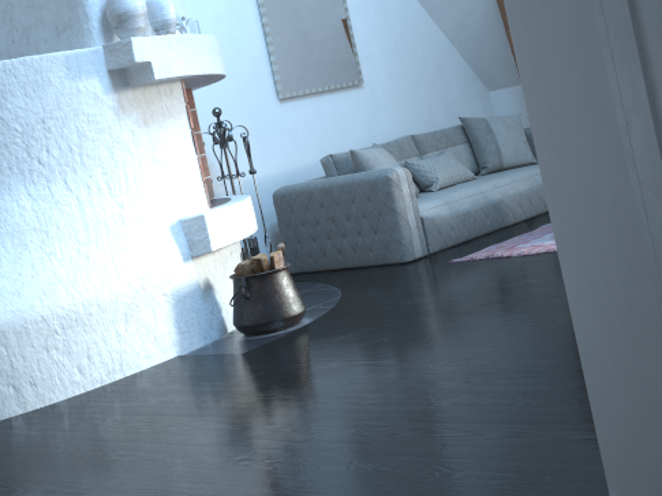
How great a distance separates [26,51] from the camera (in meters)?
6.28

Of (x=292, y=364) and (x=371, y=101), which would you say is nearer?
(x=292, y=364)

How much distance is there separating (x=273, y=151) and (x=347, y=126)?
34.0 inches

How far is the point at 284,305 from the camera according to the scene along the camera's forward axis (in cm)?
614

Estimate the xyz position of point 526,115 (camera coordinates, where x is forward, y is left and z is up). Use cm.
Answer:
(1066, -170, 117)

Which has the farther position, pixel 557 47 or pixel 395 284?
pixel 395 284

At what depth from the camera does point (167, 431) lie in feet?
14.5

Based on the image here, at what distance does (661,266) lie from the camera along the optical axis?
189cm

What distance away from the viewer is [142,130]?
20.0 feet

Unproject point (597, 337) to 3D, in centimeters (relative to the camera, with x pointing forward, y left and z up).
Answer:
(246, -52, -17)

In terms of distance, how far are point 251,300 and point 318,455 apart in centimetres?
249

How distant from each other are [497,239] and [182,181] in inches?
101

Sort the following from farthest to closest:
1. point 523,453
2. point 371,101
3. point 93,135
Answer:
point 371,101 > point 93,135 > point 523,453

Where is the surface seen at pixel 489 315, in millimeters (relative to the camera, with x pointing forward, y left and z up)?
(5402, -688, -291)

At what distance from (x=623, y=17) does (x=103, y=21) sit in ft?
15.0

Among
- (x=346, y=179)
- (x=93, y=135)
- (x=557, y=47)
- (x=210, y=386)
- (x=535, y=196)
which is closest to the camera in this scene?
(x=557, y=47)

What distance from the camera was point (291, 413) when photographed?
4.31 meters

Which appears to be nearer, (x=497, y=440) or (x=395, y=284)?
(x=497, y=440)

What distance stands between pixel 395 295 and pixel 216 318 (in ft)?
3.17

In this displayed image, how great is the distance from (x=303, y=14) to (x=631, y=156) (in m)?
7.40

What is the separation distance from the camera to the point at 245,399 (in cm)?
469

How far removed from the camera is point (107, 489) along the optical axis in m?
3.80

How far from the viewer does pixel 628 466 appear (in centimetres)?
246
